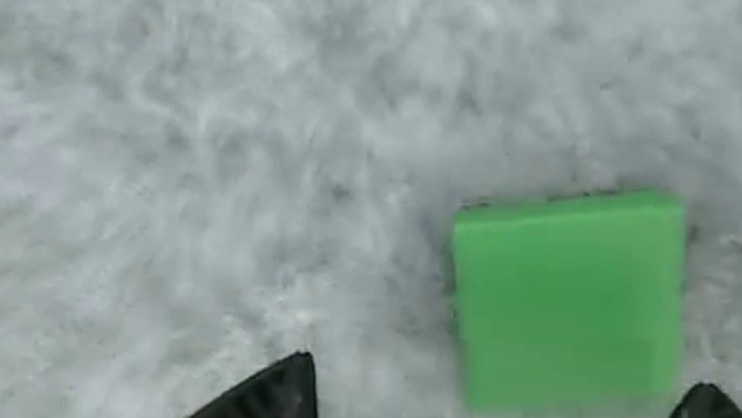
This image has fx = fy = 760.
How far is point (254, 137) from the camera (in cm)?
12.5
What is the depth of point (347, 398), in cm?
14.5
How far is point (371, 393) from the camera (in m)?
0.144
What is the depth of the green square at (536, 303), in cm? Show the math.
Physical size ~ 3.6 cm
Endpoints: (456, 309), (679, 294)
Apparent size = sqrt((679 - 456)**2 + (309 - 294)**2) = 224 px
Depth = focal length * physical size / apparent size = 760 * 3.6 / 224 = 12.2 cm
